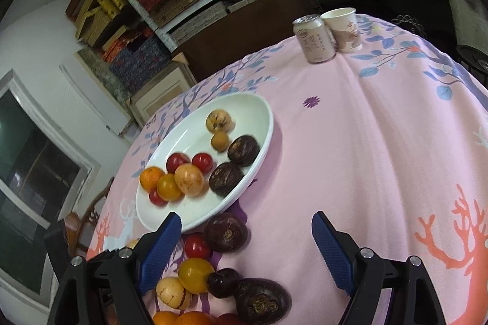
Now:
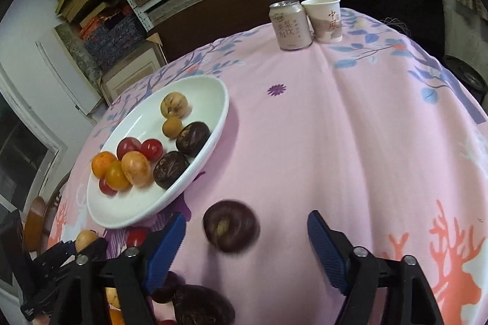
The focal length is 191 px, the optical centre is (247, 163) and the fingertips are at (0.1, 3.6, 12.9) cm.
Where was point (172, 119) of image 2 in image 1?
[220, 134]
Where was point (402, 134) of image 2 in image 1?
[423, 131]
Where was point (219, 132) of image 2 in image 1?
[268, 143]
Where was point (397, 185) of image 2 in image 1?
[423, 175]
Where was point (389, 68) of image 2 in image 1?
[406, 71]
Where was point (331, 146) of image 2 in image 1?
[366, 148]
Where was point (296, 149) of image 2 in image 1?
[335, 153]
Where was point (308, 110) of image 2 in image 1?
[342, 118]
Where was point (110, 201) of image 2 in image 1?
[161, 211]
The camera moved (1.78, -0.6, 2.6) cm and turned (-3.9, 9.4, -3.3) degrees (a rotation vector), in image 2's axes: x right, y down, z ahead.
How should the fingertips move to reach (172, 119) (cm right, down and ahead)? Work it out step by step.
Same point in image 1: (220, 134)
Lens distortion: too large to triangulate
Estimated depth ≈ 23.0 cm
Right of the camera ≈ -9.7 cm
Down from the camera ≈ -5.7 cm
From the fingertips = (right, down, depth) − fingertips = (-9.7, -5.7, 23.0) − (0.1, 3.6, 12.9) = (-9.8, -9.3, 10.1) cm
Would closing now pinch that exact spot? no
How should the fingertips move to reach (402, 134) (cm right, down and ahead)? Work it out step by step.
Same point in image 1: (423, 131)
Lens distortion: too large to triangulate
Estimated depth ≈ 12.9 cm
Right of the camera ≈ 14.0 cm
Down from the camera ≈ -2.7 cm
From the fingertips = (right, down, depth) − fingertips = (14.0, -2.7, 12.9) − (0.1, 3.6, 12.9) = (13.9, -6.3, 0.0) cm
Would closing now pinch that exact spot? no
